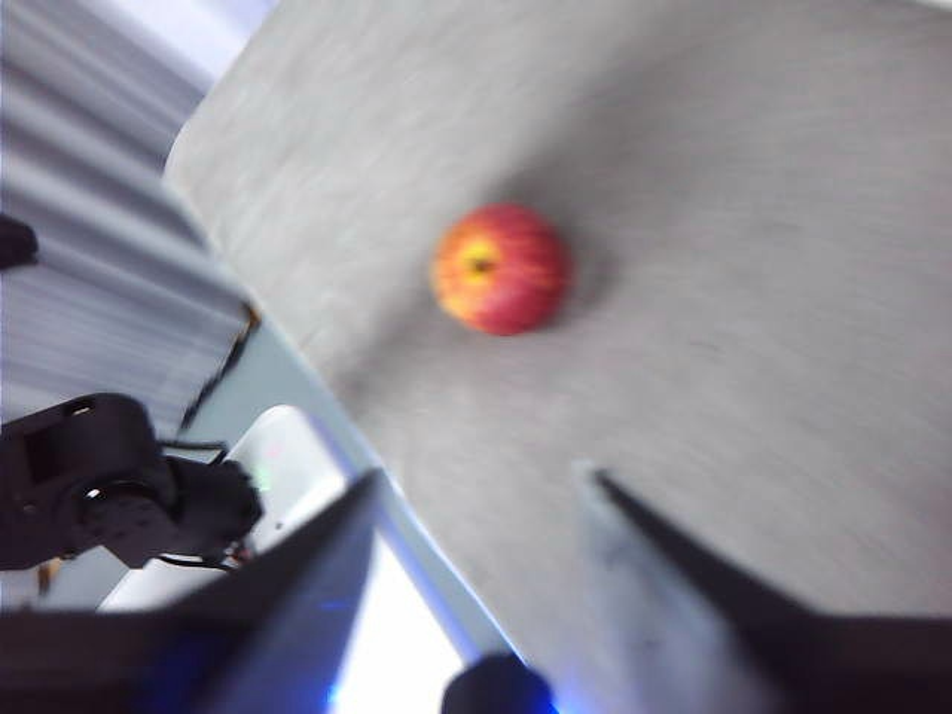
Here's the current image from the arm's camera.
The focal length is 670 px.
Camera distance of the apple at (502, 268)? Estimated at 35.4 centimetres.
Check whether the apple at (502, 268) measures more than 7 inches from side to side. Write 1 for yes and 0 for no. 0
